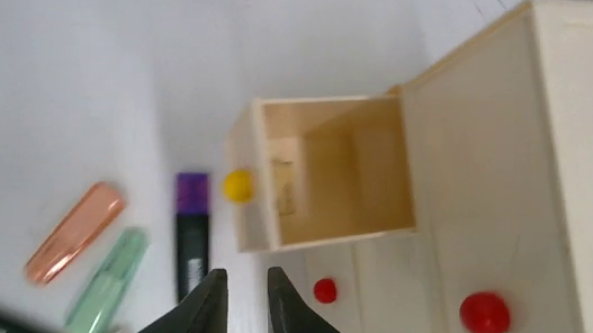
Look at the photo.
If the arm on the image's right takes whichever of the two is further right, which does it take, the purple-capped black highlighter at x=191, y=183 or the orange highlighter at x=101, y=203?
The purple-capped black highlighter.
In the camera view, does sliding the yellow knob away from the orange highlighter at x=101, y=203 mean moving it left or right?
Right.
